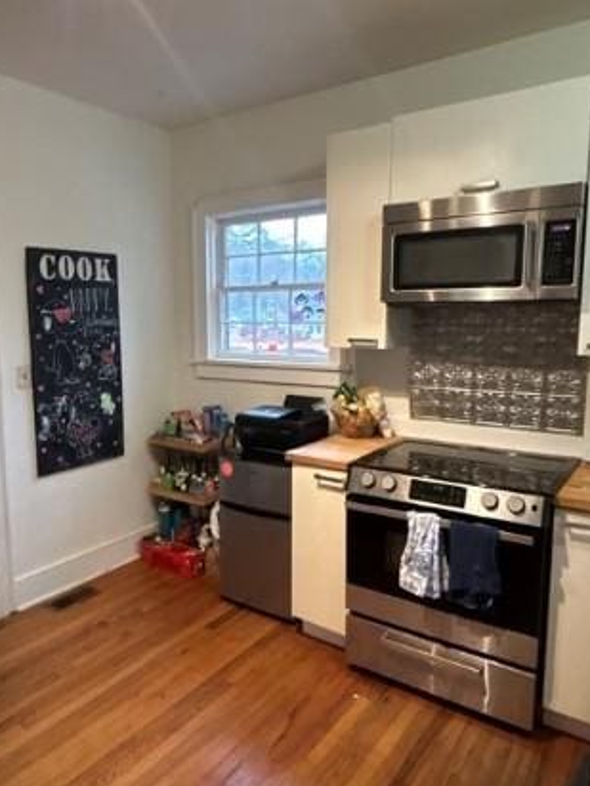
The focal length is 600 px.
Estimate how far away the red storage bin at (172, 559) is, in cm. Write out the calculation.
Endpoints: (140, 549), (204, 565)
True span ≈ 39.7 cm
Span in the image = √((204 − 140)² + (565 − 549)²) = 66 px
Depth = focal length × true span ÷ span in the image = 600 × 39.7 ÷ 66 = 360.9 cm
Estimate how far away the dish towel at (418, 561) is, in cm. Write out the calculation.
Endpoints: (428, 512), (418, 599)
True span ≈ 32.0 cm
Span in the image = √((428 − 418)² + (599 − 512)²) = 88 px
Depth = focal length × true span ÷ span in the image = 600 × 32.0 ÷ 88 = 218.2 cm
